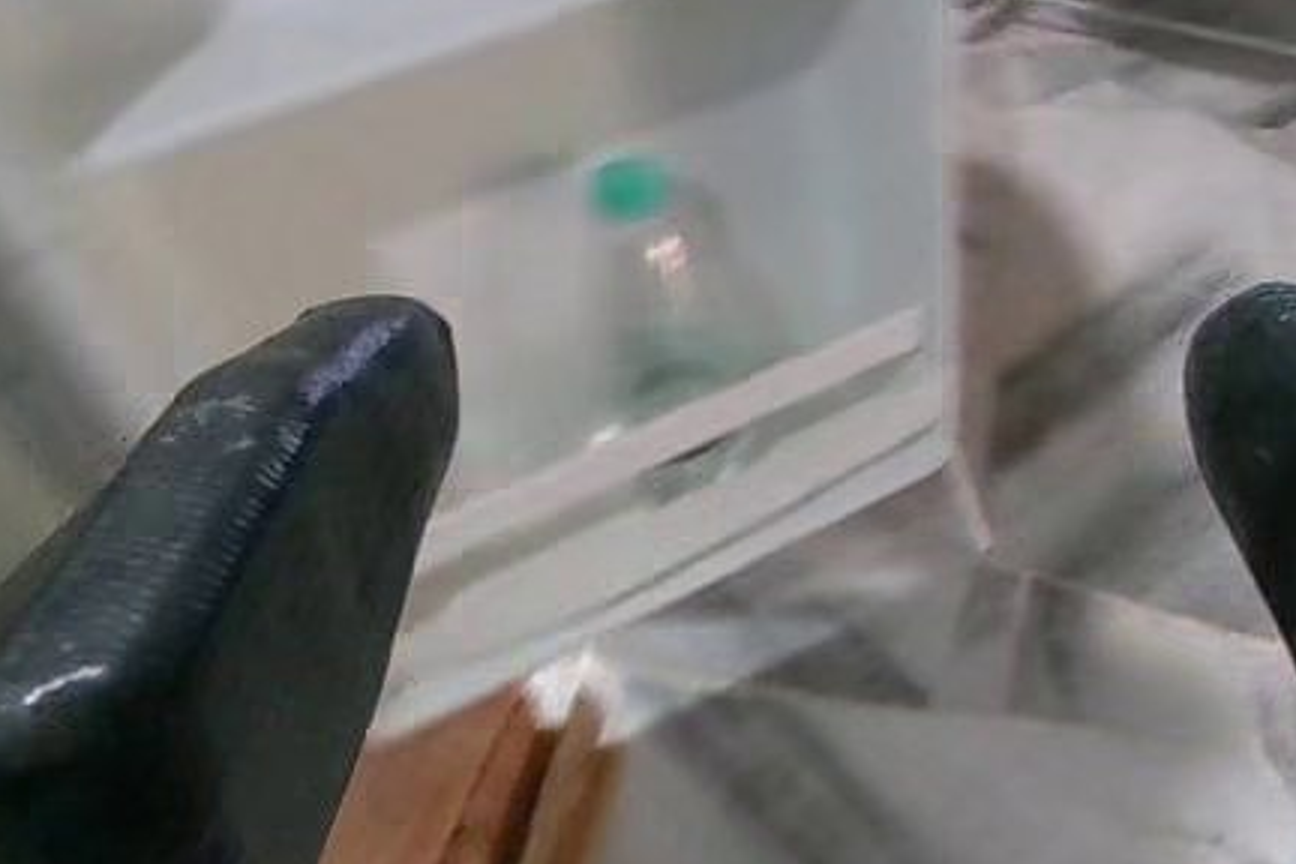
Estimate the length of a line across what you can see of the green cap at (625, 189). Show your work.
Real size: about 3.6 cm
Edge pixels: (592, 189), (670, 189)
Size in pixels = 670 - 592 = 78 px
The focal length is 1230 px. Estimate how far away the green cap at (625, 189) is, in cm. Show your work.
Distance = focal length * real size / size in pixels = 1230 * 3.6 / 78 = 56.8 cm
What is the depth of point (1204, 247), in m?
1.26
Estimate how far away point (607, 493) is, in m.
0.59
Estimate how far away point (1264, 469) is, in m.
0.09
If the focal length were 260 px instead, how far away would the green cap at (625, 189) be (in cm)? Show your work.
Distance = focal length * real size / size in pixels = 260 * 3.6 / 78 = 12.0 cm
